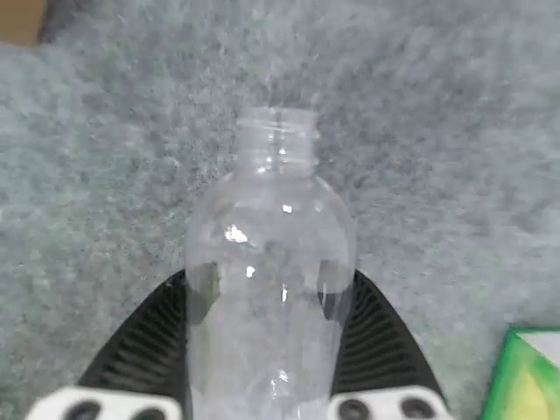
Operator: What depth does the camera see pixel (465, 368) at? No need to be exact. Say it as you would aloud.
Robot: Two hundred twenty-nine millimetres
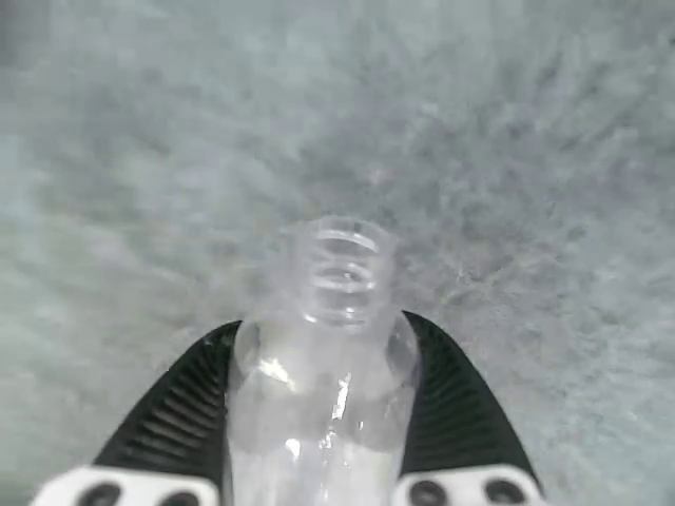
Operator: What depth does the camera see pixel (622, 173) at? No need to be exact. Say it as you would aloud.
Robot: One hundred twenty-six millimetres
